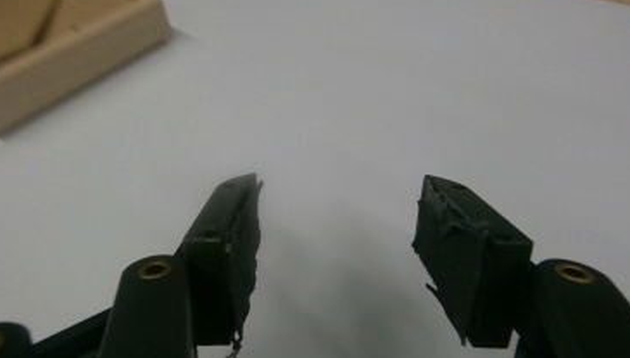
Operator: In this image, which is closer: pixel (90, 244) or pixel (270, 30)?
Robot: Pixel (90, 244).
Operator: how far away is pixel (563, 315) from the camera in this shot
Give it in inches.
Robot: 2.3 inches.
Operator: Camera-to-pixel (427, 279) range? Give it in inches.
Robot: 5.9 inches.
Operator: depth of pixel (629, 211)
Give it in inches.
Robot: 6.9 inches.
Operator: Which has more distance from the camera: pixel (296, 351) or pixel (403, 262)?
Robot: Pixel (403, 262).
